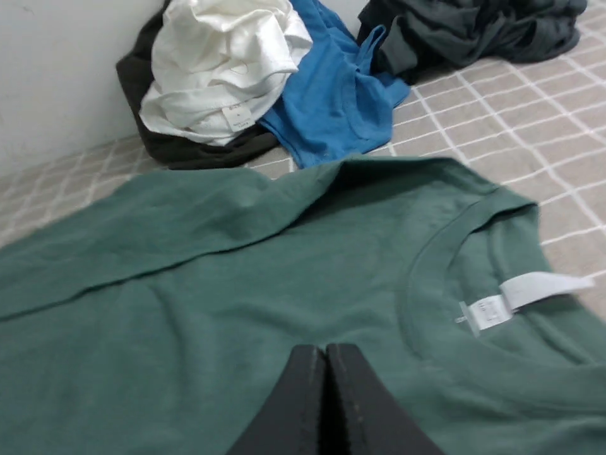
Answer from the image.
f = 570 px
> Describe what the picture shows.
A dark green garment is spread out on a tiled surface, with crumpled white, blue and black fabric items behind it and the dark tip of a gripper at the bottom.
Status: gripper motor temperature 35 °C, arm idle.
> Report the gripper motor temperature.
35 °C
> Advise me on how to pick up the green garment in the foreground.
Pinch a raised fold or edge of the fabric and lift it slowly so it doesn't bunch up or slip.
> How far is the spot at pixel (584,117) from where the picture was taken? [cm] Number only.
47.7
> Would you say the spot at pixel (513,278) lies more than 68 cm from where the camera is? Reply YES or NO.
NO
